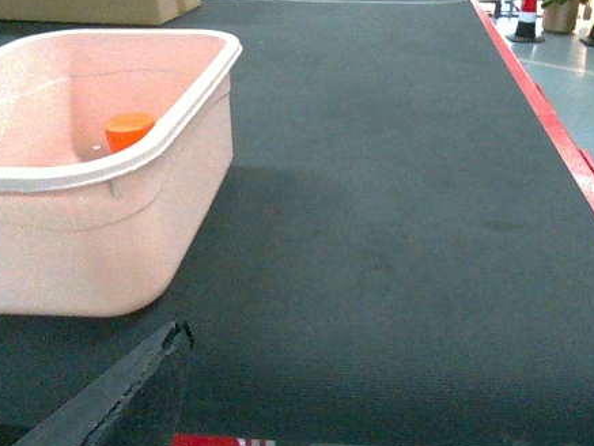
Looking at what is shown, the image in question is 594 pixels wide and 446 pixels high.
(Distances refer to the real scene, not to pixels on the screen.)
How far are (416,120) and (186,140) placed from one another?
0.429 m

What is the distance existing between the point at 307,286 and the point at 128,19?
1.079 meters

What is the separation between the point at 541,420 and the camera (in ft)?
1.212

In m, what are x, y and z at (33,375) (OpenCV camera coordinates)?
(-0.191, 0.112, 0.421)

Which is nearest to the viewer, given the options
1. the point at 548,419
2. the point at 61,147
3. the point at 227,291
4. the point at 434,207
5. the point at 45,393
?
the point at 548,419

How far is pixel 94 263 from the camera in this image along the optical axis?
1.291ft

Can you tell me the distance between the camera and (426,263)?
0.484 m

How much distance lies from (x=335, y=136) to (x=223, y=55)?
9.49 inches

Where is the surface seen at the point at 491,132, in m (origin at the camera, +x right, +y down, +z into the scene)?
(0.267, -0.125, 0.728)

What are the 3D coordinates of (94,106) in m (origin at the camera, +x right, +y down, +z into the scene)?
(-0.228, -0.132, 0.643)

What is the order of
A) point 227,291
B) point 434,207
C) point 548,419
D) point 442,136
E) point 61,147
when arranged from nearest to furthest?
point 548,419 → point 227,291 → point 434,207 → point 61,147 → point 442,136

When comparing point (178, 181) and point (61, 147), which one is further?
point (61, 147)

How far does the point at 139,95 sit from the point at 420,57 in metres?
0.609

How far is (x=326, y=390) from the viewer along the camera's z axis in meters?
0.393

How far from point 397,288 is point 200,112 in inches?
8.82

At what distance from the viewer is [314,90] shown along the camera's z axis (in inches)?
35.34

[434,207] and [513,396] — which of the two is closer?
[513,396]

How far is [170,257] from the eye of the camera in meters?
0.442

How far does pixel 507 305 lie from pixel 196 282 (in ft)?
0.859

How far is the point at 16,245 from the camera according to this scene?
386mm

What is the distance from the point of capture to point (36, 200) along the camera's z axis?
0.357 metres

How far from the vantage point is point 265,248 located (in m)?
0.519

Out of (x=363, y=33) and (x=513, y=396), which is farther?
(x=363, y=33)
